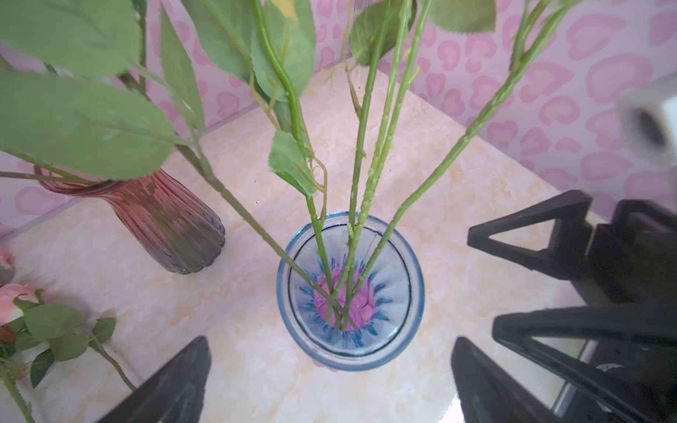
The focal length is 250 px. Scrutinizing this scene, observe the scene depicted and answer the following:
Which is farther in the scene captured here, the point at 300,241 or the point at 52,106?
the point at 300,241

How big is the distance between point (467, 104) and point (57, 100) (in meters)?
0.689

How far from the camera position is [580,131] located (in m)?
0.475

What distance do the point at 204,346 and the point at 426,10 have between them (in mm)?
178

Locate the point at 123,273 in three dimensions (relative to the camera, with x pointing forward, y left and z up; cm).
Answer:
(37.6, 34.0, -9.2)

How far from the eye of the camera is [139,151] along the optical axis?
92 mm

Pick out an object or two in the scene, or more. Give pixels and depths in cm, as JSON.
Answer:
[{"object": "dark red ribbed vase", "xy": [168, 226], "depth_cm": 29.6}]

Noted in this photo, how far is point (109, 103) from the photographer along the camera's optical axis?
0.081 m

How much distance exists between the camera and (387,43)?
151mm

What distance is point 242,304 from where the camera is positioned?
363 millimetres

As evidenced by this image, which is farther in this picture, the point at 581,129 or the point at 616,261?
the point at 581,129

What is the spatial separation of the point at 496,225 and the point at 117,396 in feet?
1.542

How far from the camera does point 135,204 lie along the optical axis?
251mm

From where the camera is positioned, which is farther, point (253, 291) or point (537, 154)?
point (537, 154)

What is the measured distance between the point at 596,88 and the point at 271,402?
2.224 ft

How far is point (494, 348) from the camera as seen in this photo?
0.353 metres

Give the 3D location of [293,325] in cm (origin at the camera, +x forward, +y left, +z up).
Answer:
(15.4, 2.9, -6.7)

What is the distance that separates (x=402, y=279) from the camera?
0.594 ft
